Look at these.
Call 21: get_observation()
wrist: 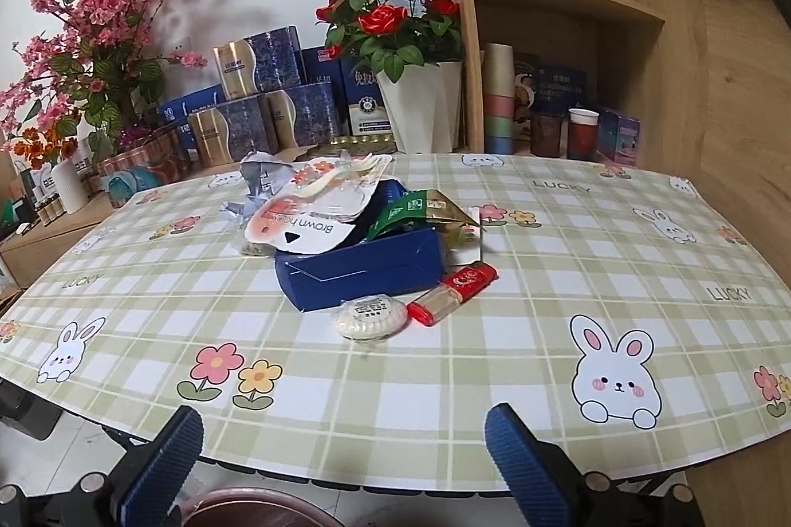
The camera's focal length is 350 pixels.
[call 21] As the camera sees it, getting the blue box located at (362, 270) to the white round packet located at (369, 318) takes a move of 0.3 cm right, 3.5 cm down and 2.3 cm back.
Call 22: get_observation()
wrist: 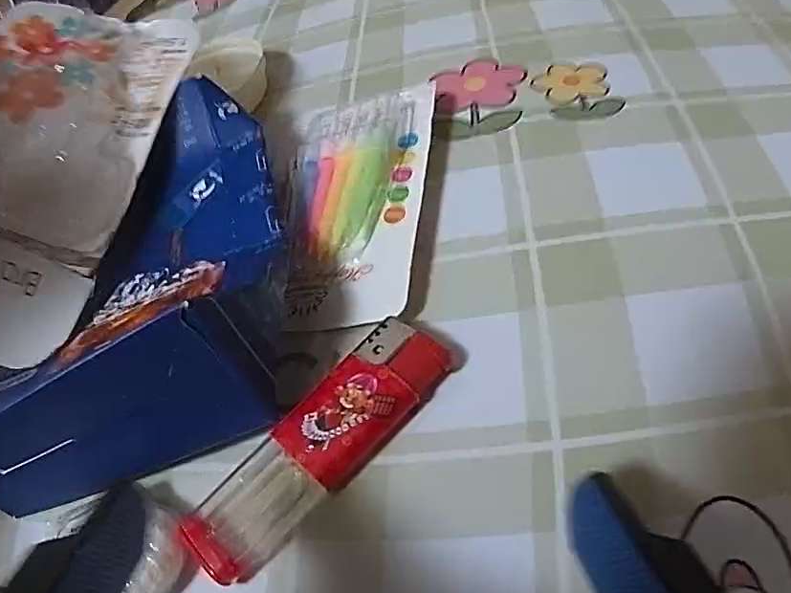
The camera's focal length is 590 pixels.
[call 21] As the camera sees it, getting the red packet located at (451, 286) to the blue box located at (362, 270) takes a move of 6.6 cm left, 1.1 cm up and 0.3 cm forward.
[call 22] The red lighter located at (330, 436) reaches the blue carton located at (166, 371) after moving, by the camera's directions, 4.1 cm left, 1.6 cm up and 0.5 cm back.
